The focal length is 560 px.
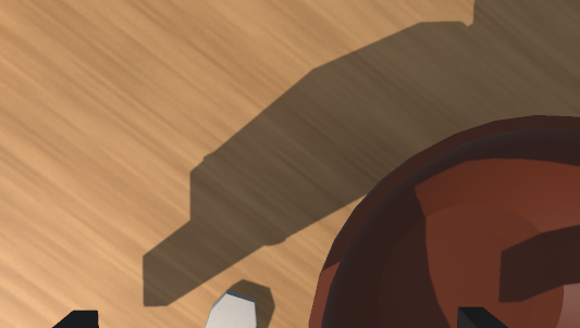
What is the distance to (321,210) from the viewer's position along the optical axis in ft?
0.572

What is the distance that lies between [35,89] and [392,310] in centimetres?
12.7

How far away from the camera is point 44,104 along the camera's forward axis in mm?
167

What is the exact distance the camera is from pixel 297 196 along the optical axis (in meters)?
0.174

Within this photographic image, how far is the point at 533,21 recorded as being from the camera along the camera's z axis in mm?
175

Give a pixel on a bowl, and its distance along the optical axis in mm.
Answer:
(538,259), 175 mm

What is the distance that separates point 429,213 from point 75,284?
0.110 metres

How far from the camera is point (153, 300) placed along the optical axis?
0.567ft

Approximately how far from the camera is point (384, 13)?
0.172 meters

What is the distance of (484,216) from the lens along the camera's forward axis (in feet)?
0.568

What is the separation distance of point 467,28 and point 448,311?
87 millimetres

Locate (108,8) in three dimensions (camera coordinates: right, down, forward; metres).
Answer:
(-0.053, -0.046, 0.167)

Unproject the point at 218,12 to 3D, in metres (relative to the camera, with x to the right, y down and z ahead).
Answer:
(-0.021, -0.045, 0.169)

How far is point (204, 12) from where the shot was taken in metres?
0.168
